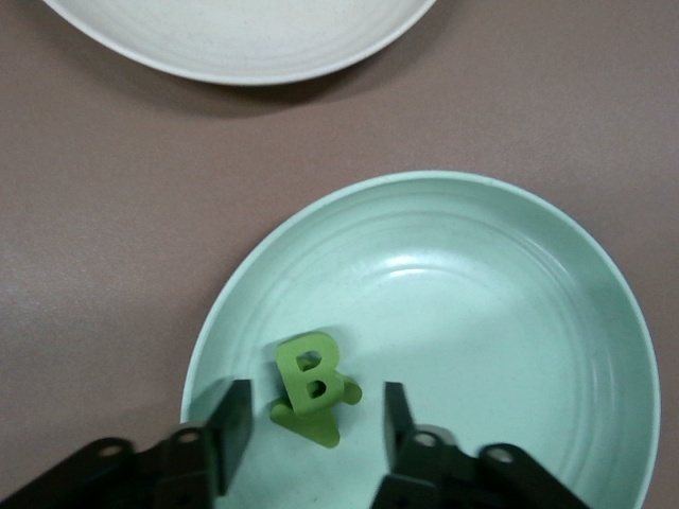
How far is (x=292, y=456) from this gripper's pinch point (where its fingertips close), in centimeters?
2.9

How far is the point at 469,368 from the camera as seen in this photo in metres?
0.189

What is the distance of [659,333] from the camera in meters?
0.207

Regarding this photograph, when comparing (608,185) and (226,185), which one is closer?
(226,185)

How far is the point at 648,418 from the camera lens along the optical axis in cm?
17.2

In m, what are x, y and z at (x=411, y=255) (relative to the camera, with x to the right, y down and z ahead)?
(0.031, -0.002, 0.184)

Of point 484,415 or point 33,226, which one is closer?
point 33,226

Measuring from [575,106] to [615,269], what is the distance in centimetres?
8.5

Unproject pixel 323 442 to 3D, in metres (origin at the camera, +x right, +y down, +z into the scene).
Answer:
(-0.008, 0.076, 0.170)

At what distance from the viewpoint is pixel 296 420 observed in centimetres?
16.8

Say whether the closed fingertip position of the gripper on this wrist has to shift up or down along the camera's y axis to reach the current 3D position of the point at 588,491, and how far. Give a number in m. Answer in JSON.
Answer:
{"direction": "down", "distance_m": 0.042}

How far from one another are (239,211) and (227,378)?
0.070 m

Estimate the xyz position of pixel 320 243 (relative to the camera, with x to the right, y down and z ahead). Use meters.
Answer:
(-0.009, -0.007, 0.172)

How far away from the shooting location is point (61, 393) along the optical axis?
170 millimetres

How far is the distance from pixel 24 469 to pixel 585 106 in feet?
0.986

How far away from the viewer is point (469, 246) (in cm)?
18.5

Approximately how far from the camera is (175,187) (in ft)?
0.579

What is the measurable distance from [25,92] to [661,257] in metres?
0.303

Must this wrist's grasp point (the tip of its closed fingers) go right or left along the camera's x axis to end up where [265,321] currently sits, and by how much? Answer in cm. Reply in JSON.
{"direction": "left", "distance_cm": 2.2}

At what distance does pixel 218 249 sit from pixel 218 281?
0.014 meters

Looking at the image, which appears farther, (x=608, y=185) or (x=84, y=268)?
(x=608, y=185)

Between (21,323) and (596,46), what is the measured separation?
0.293 meters

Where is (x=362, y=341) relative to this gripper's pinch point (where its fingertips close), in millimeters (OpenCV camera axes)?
(19, -25, 18)

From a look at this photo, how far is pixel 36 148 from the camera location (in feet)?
0.556

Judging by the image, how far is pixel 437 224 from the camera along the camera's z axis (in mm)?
180
